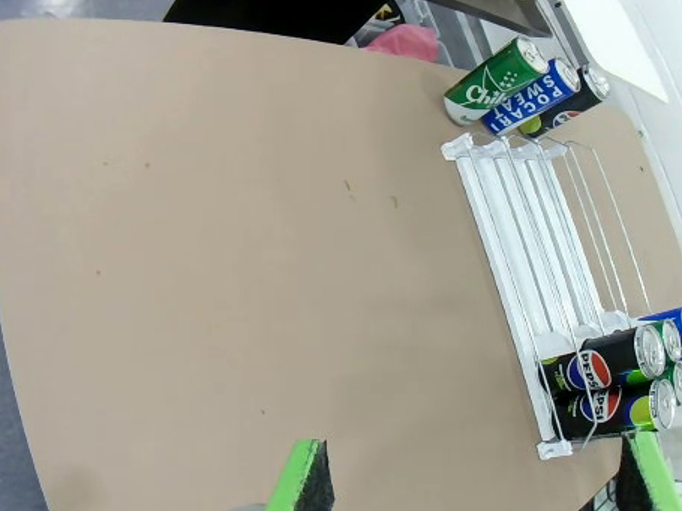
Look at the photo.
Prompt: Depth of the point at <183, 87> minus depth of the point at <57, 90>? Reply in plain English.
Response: The depth offset of the point at <183, 87> relative to the point at <57, 90> is 6.7 cm.

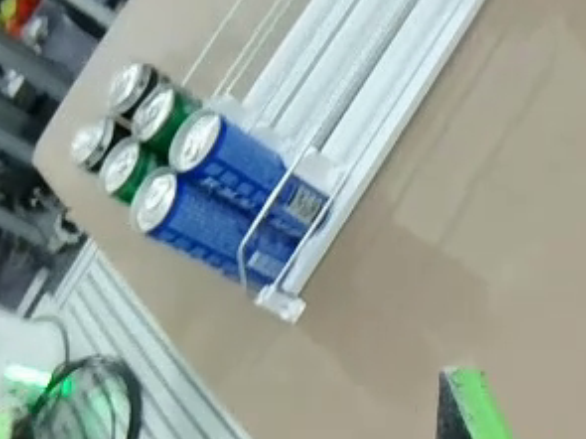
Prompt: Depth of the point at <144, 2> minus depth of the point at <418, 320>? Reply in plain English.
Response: The depth offset of the point at <144, 2> relative to the point at <418, 320> is 57.9 cm.

